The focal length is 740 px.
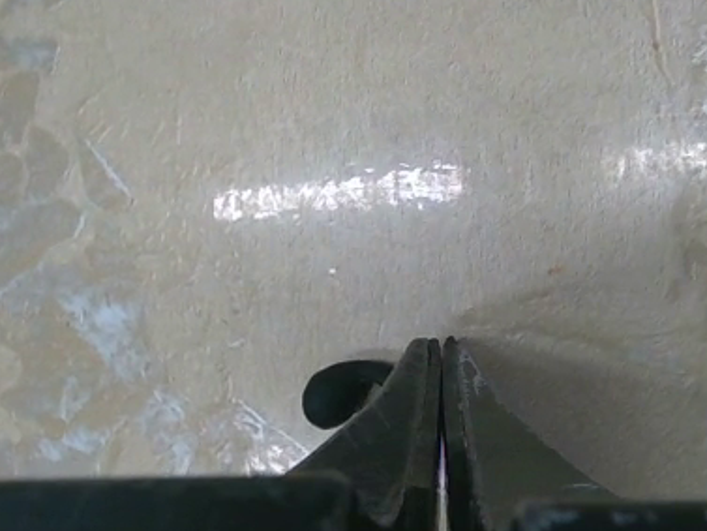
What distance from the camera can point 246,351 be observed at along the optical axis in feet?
0.570

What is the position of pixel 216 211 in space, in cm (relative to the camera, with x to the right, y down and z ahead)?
(-3.1, -1.3, 17.6)

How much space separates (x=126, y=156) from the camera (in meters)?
0.187

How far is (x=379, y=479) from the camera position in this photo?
3.12 inches

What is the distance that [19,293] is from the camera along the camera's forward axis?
0.204m

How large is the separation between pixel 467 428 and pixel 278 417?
8.3cm

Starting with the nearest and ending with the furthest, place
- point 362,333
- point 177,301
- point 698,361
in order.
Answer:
point 698,361
point 362,333
point 177,301

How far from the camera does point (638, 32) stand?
133 millimetres

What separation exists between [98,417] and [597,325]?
126mm

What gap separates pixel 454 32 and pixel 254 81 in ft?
0.158

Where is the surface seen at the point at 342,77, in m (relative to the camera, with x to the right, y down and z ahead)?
(-0.002, -0.040, 0.161)

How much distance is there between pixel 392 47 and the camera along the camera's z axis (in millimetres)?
155

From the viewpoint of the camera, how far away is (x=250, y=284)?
0.173 meters

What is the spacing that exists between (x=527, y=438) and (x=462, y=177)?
7.1 cm

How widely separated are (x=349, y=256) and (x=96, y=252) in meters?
0.070

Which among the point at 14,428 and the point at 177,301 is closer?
the point at 177,301

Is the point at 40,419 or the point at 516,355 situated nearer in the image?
the point at 516,355

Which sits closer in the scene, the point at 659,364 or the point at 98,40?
the point at 659,364

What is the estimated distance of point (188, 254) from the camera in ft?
0.590

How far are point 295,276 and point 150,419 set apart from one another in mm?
54

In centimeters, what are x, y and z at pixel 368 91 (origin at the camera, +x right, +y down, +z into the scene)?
(0.3, -3.7, 15.8)

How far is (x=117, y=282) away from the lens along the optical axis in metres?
0.190

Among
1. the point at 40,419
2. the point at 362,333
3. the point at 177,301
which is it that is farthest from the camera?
the point at 40,419
